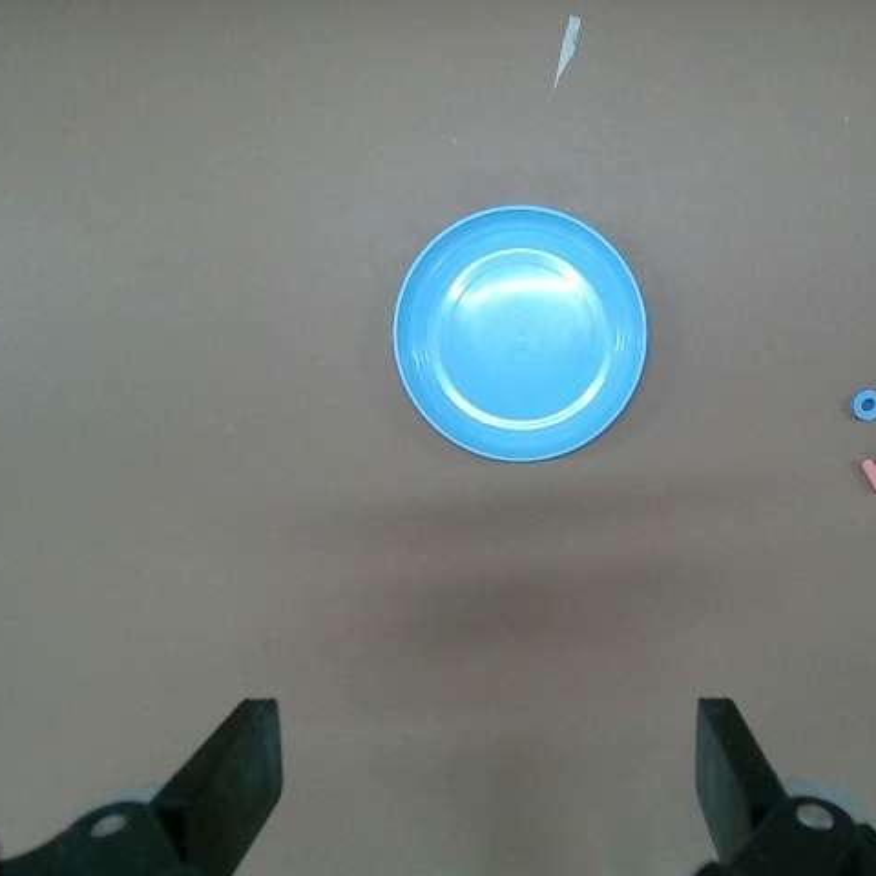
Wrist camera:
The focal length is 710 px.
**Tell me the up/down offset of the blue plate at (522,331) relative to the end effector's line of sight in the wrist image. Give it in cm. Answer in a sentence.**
Viewed through the wrist-mounted camera, the blue plate at (522,331) is displaced vertically from the gripper's boresight by 11.8 cm up.

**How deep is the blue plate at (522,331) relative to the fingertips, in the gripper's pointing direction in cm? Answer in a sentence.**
The axial distance from the jaws to the blue plate at (522,331) is 41.8 cm.

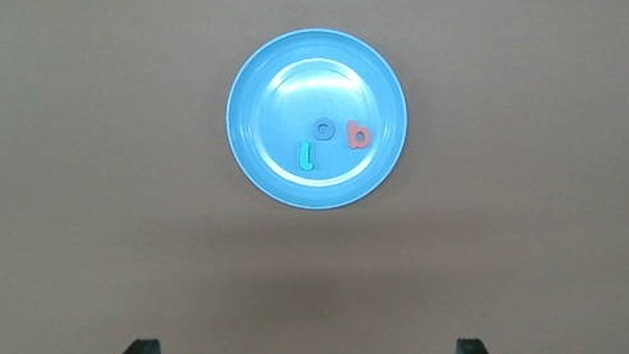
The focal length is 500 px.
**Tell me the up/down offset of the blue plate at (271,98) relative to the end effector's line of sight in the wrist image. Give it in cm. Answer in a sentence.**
Viewed through the wrist-mounted camera, the blue plate is displaced vertically from the gripper's boresight by 9.8 cm up.

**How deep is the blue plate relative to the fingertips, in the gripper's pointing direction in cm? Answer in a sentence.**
The axial distance from the jaws to the blue plate is 41.0 cm.

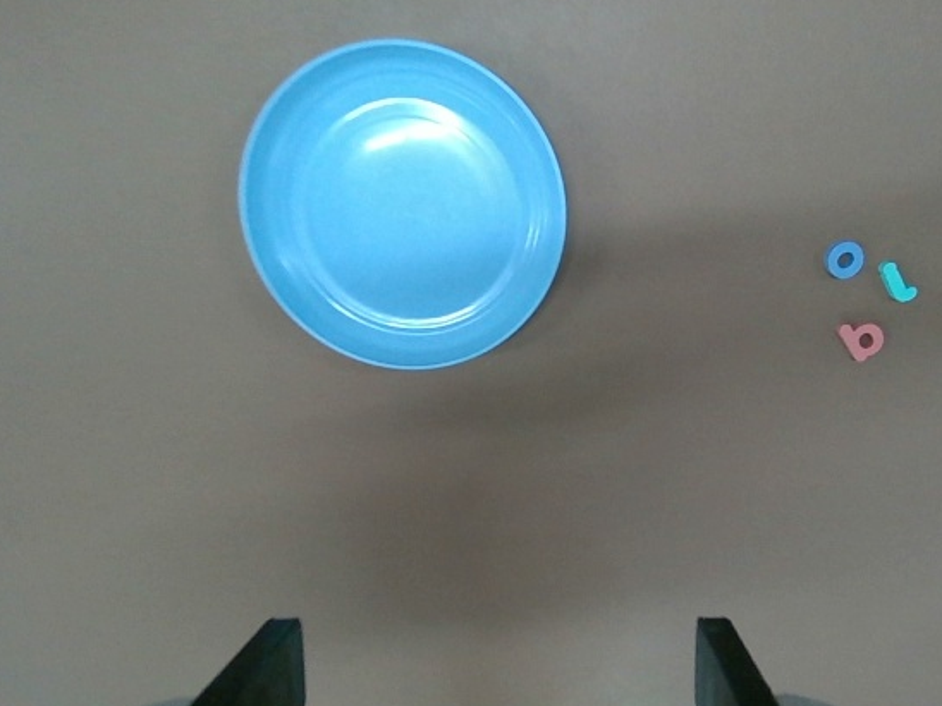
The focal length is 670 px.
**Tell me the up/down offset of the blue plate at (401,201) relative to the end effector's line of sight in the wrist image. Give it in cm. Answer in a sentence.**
Viewed through the wrist-mounted camera, the blue plate at (401,201) is displaced vertically from the gripper's boresight by 15.2 cm up.

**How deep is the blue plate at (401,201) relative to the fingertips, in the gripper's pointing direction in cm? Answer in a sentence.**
The axial distance from the jaws to the blue plate at (401,201) is 27.3 cm.

